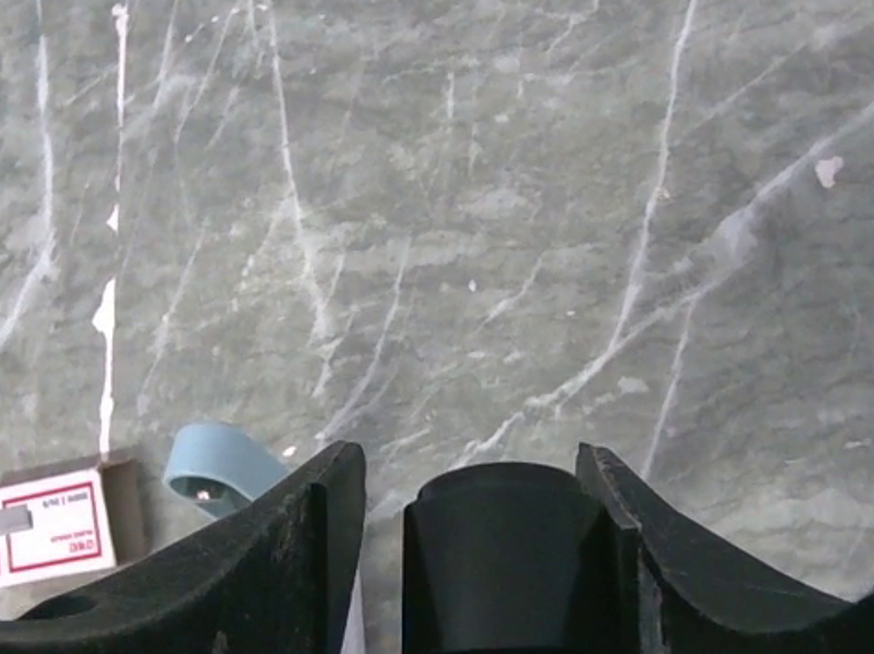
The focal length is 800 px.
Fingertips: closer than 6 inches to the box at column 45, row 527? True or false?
False.
